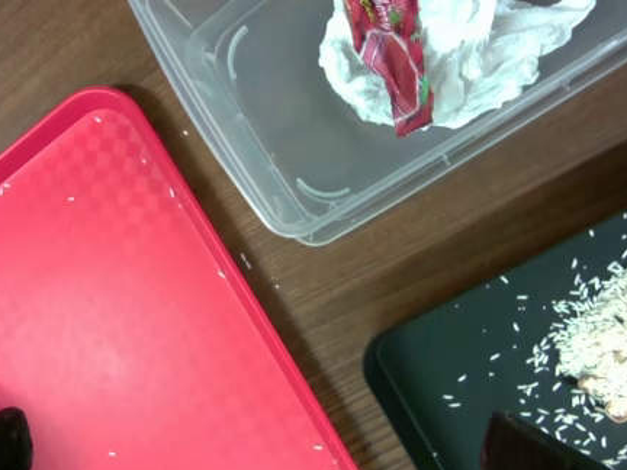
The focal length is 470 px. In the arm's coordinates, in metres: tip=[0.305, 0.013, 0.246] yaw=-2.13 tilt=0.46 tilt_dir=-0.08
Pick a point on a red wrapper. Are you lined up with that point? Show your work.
Red wrapper: pixel (396, 23)
Spot straight below the gripper: (336, 299)
Error right in the image ≈ 0.038 m
Error up in the image ≈ 0.180 m
Image right, in the arm's axes = (cos(yaw), sin(yaw)) = (cos(-2.13), sin(-2.13)) = (-0.531, -0.848)
Image up, in the arm's axes = (-sin(yaw), cos(yaw)) = (0.848, -0.531)
Move = error right × image right + error up × image up = 0.038 × (-0.531, -0.848) + 0.180 × (0.848, -0.531) = (0.132, -0.128) m
Goal = tip + move = (0.305, 0.013) + (0.132, -0.128) = (0.437, -0.115) m
Distance to move = √(0.132² + (-0.128)²) = 0.184 m
Lined up (within 0.02 m)? 0.184 ≥ 0.02, so no
